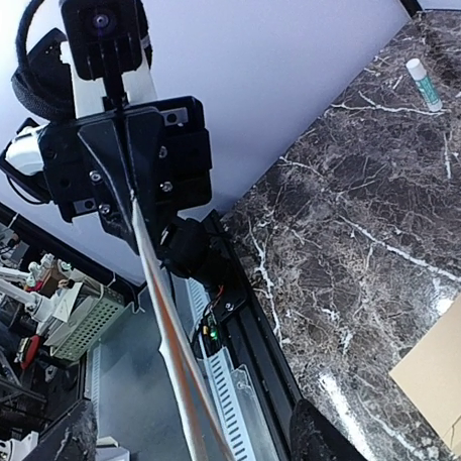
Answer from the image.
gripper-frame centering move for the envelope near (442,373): 9.4 inches right / 5.3 inches down.
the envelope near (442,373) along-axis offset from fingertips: 4.5 inches.
